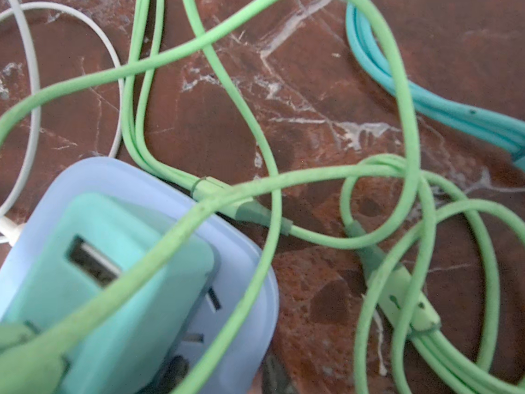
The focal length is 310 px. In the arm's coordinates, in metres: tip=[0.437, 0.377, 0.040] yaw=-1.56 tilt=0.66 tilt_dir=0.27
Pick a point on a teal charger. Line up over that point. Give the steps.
Teal charger: pixel (106, 232)
Spot straight below the gripper: (219, 369)
Error right in the image ≈ -0.013 m
Error up in the image ≈ 0.037 m
Image right, in the arm's axes = (cos(yaw), sin(yaw)) = (cos(-1.56), sin(-1.56)) = (0.011, -1.000)
Image up, in the arm's axes = (-sin(yaw), cos(yaw)) = (1.000, 0.011)
Move = error right × image right + error up × image up = -0.013 × (0.011, -1.000) + 0.037 × (1.000, 0.011) = (0.037, 0.013) m
New position = tip + move = (0.437, 0.377) + (0.037, 0.013) = (0.474, 0.390) m
Length of the move = √(0.037² + 0.013²) = 0.039 m
Already lined up (within 0.02 m)? 0.039 ≥ 0.02, so no
